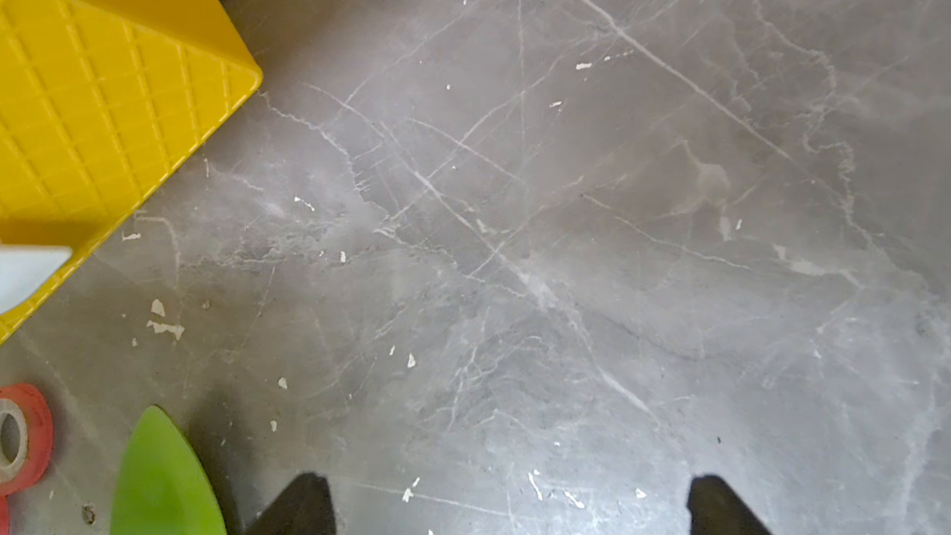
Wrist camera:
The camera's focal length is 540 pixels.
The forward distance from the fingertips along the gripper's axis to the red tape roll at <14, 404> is 14.4 cm.
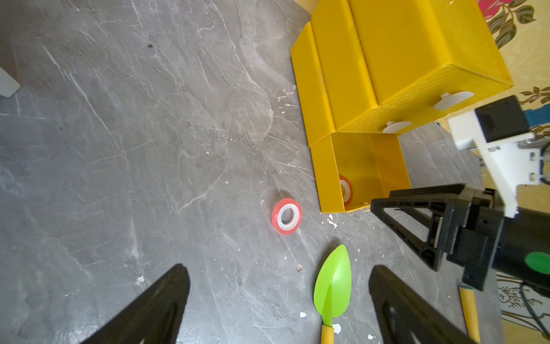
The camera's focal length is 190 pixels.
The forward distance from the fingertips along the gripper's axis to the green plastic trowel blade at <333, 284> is 13.8 cm.
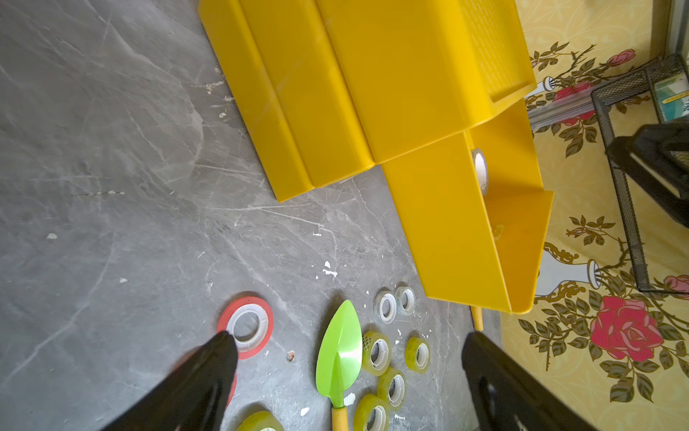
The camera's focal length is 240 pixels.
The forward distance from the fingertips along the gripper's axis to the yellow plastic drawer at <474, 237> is 5.7 cm.
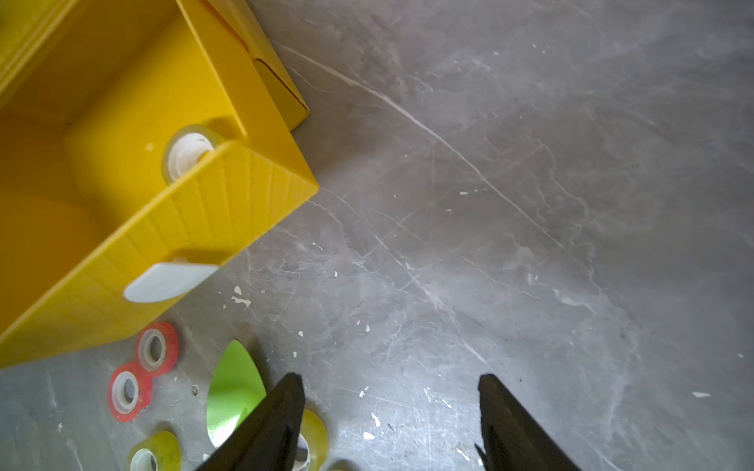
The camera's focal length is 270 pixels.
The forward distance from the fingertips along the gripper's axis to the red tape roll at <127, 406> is 11.1 cm.
